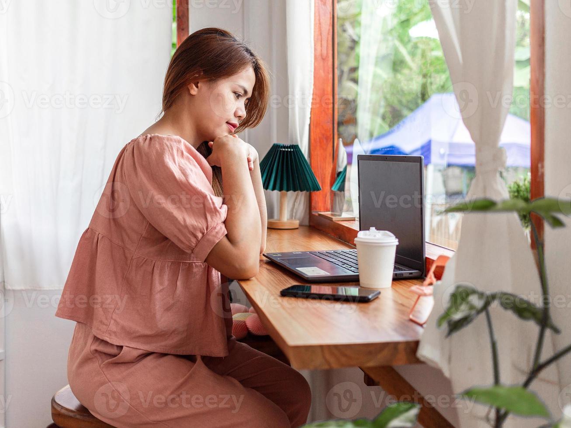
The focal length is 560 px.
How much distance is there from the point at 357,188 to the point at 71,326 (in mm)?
1363

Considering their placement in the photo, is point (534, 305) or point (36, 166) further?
point (36, 166)

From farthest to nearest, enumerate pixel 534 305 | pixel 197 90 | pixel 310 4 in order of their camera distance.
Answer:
1. pixel 310 4
2. pixel 197 90
3. pixel 534 305

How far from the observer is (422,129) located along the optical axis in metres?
1.78

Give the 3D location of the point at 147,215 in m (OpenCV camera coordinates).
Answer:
(-0.28, 0.00, 1.13)

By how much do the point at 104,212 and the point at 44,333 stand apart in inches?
55.5

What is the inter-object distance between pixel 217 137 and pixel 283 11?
3.90 ft

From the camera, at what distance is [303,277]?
1.19 metres

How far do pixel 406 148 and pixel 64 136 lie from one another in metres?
1.38

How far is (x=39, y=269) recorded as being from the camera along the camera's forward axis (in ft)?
7.58

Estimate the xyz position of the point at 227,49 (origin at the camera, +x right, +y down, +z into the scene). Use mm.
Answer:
(-141, -399, 1365)

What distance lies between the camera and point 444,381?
1156mm

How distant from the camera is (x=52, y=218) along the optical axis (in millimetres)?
2316

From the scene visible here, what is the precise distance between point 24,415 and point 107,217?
1.59 m

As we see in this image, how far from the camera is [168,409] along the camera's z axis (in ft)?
3.55

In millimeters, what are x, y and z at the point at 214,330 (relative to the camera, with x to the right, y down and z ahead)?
(-151, 249, 1206)

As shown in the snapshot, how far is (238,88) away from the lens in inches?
54.6

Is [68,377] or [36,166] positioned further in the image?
[36,166]

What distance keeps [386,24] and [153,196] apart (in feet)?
3.94

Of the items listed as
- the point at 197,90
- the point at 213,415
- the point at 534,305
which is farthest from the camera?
the point at 197,90

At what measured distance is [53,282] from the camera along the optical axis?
2333 millimetres

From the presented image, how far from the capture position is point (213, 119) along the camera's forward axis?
1359 millimetres

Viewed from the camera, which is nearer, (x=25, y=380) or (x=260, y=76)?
(x=260, y=76)
